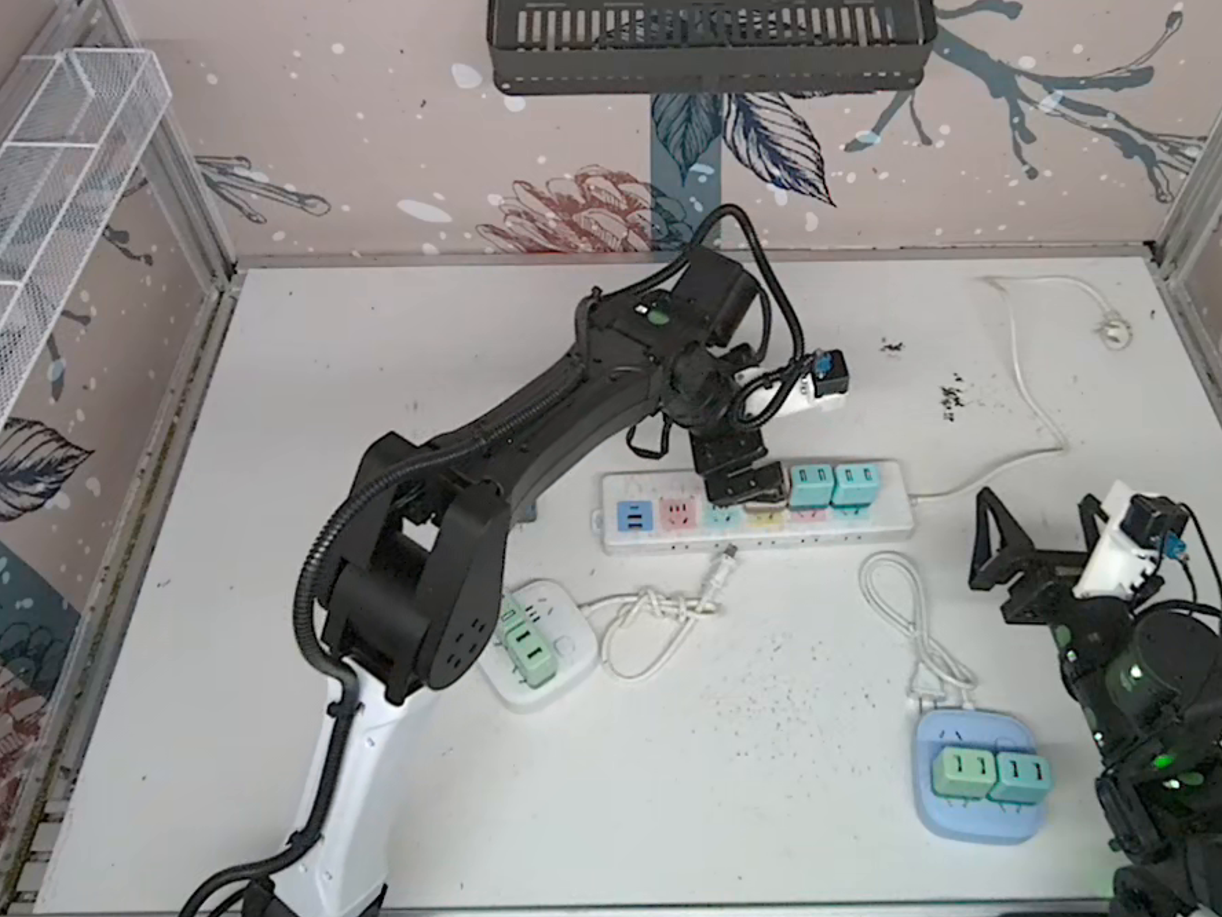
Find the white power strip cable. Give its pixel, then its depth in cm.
(1006, 413), 108.3 cm
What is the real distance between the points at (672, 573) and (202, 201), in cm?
72.6
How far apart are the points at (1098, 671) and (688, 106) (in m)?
0.70
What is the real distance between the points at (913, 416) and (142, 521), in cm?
83.2
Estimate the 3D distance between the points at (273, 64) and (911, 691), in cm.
90.3
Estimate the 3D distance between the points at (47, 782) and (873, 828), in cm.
72.5
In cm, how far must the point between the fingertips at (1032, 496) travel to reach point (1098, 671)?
15.9
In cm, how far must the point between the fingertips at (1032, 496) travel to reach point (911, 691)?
20.9
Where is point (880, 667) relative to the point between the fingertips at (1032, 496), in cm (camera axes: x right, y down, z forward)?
-10.6, 16.7, 8.3
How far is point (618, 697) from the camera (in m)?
0.89
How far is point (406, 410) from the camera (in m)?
1.10
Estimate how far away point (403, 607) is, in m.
0.56
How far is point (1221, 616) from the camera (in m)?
0.65
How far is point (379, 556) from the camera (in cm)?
57.1
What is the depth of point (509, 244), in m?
1.26
